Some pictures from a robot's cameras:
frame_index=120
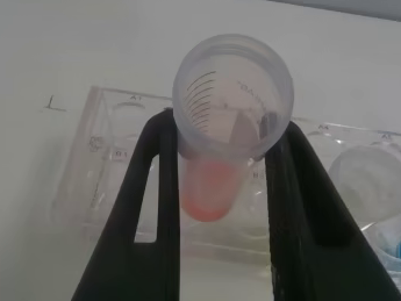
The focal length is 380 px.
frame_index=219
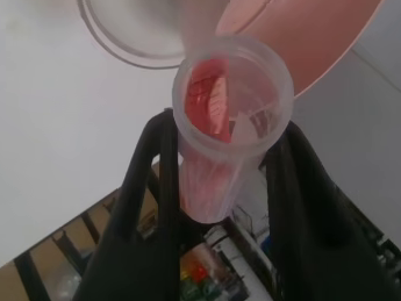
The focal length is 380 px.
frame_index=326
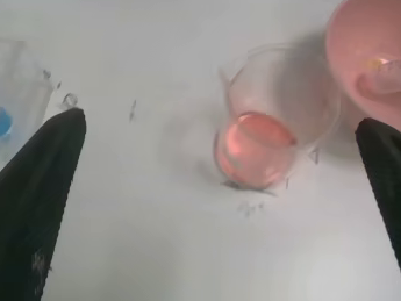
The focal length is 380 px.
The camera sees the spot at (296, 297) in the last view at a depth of 304 millimetres.
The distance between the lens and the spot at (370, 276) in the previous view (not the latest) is 74 millimetres.
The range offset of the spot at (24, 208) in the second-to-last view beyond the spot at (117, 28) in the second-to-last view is 84 millimetres.
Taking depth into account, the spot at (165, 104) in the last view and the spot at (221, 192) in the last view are 100 millimetres apart.
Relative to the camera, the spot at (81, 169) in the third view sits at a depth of 335 millimetres.
